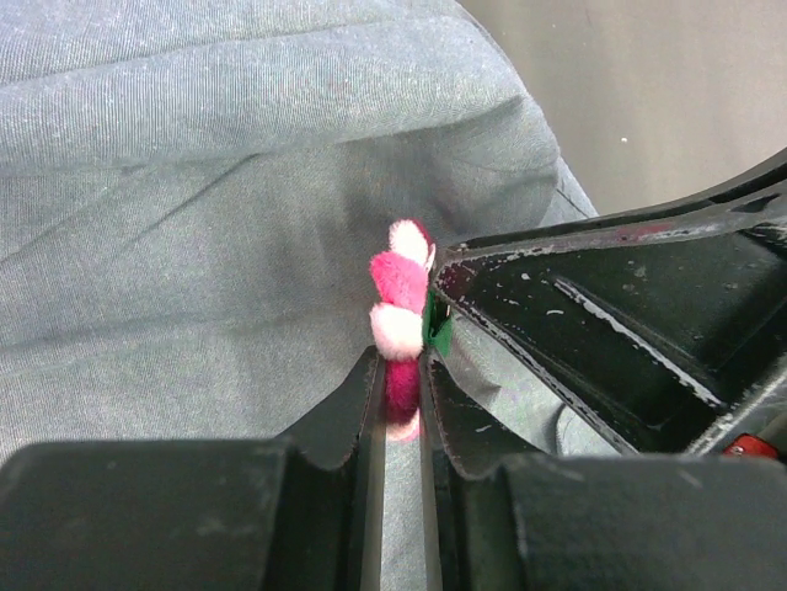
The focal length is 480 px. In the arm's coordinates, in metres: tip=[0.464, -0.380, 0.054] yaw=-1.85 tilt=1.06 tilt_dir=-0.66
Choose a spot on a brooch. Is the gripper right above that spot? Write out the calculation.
Brooch: pixel (400, 289)
Going straight down, the gripper lands at: (365, 355)
Error right in the picture ≈ -0.014 m (measured parallel to the ground, though from here the point appears right of the landing spot)
Error up in the picture ≈ 0.019 m
Picture right, in the arm's axes = (cos(yaw), sin(yaw)) = (cos(-1.85), sin(-1.85)) = (-0.276, -0.961)
Picture up, in the arm's axes = (-sin(yaw), cos(yaw)) = (0.961, -0.276)
Move = error right * picture right + error up * picture up = -0.014 * (-0.276, -0.961) + 0.019 * (0.961, -0.276) = (0.022, 0.008) m
Goal = tip + move = (0.464, -0.380) + (0.022, 0.008) = (0.486, -0.372) m
Length of the move = sqrt(0.022^2 + 0.008^2) = 0.023 m
Lined up (within 0.02 m)? 0.023 >= 0.02, so no
